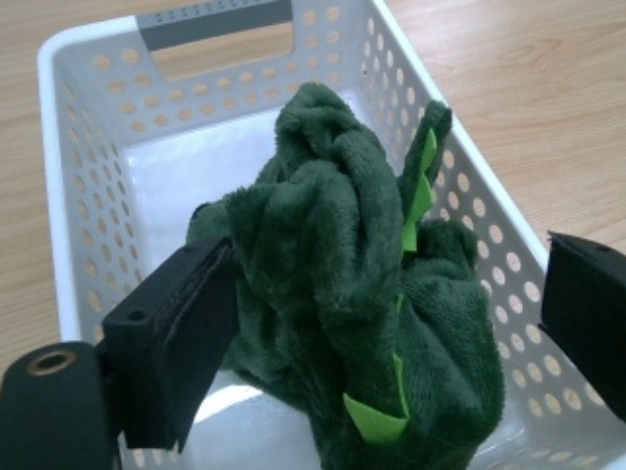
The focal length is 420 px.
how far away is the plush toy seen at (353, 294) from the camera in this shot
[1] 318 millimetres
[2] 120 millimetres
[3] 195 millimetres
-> 2
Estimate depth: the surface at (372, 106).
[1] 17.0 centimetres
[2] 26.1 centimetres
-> 2
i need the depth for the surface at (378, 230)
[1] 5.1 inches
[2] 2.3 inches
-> 1
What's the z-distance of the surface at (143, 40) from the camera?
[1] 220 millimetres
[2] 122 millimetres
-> 1
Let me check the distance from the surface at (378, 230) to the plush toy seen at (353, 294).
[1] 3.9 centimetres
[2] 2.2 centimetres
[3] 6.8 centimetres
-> 2
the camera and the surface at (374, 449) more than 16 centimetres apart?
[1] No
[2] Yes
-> 1
